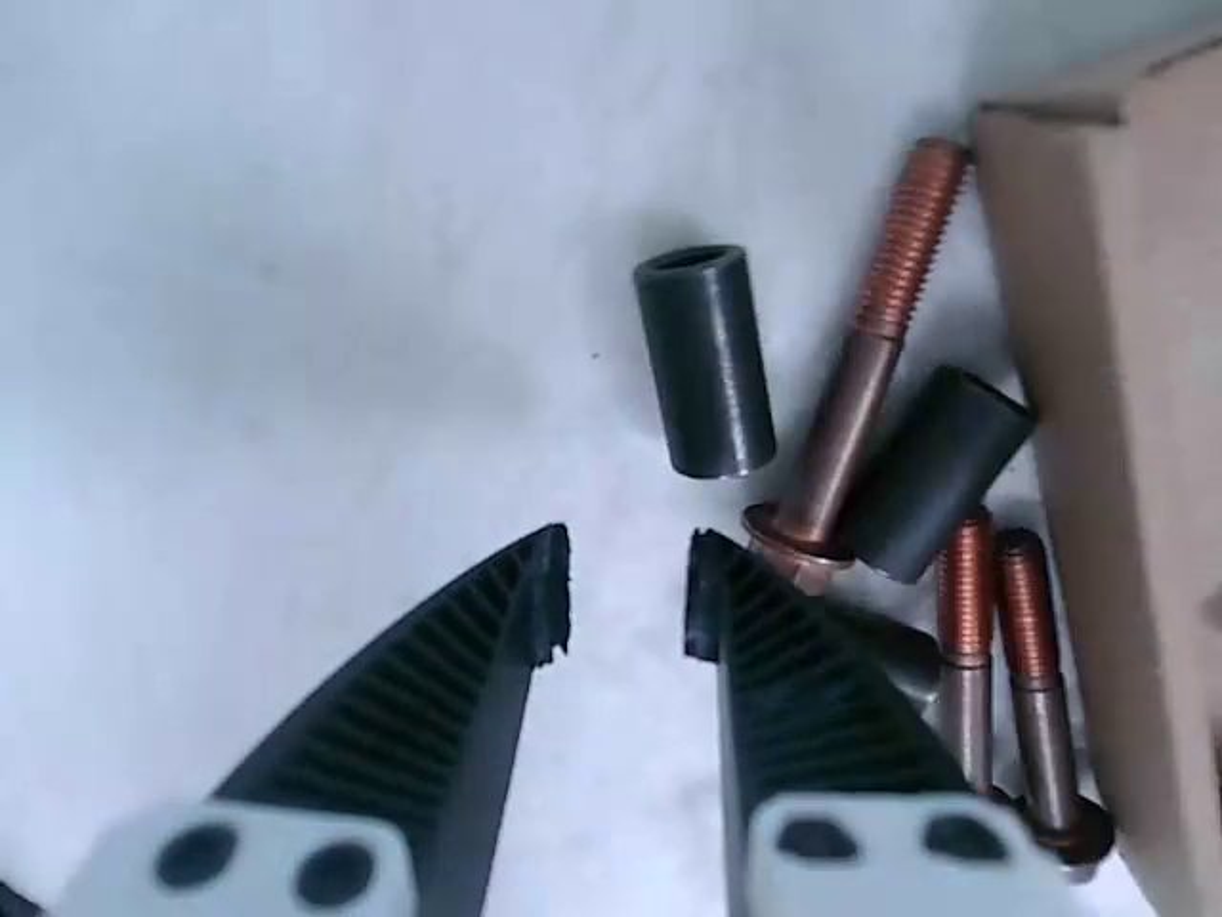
Q1. Quick question, how long is the loose black sleeve in mm?
A1. about 37 millimetres

Q2. Give your best guess for how wide the loose black sleeve is. I need it in mm.
A2. about 17 millimetres

Q3. the depth at the loose black sleeve in mm?
A3. about 135 millimetres

Q4. Estimate the real-world distance between the loose black sleeve at column 703, row 362 and the copper bolt at column 856, row 373. I need it in mm.
A4. about 28 millimetres

